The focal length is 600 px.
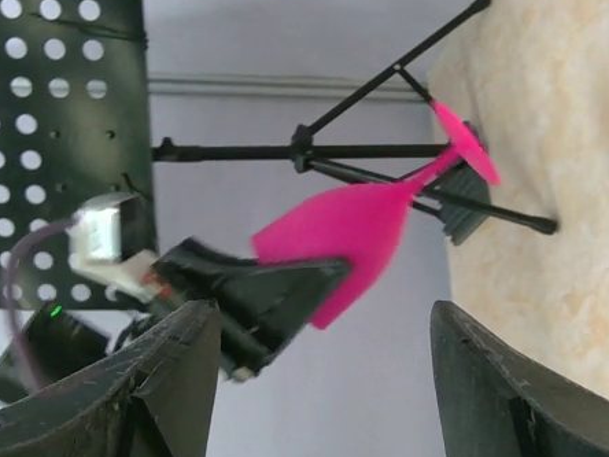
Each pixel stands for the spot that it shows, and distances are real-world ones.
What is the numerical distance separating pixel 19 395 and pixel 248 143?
675 millimetres

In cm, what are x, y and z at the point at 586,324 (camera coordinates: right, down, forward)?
(28.4, 9.7, 58.0)

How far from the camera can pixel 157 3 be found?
2.751 ft

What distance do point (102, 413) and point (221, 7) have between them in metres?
0.849

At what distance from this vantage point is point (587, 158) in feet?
1.897

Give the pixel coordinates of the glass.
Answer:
(358, 238)

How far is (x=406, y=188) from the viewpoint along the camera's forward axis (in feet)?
1.376

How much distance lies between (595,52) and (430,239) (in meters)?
0.491

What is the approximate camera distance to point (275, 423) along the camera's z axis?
89.3 cm

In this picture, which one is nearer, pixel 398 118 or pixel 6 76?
pixel 6 76

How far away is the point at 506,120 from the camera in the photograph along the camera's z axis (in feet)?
2.439

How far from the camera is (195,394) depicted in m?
0.123

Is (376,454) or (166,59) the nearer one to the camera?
(376,454)

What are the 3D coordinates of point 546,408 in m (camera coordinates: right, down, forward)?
(0.033, 0.025, 0.079)

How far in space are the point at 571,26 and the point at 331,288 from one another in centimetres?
41.7

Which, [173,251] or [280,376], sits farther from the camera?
[280,376]

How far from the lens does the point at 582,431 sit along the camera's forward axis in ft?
0.226

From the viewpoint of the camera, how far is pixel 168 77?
1.005 m
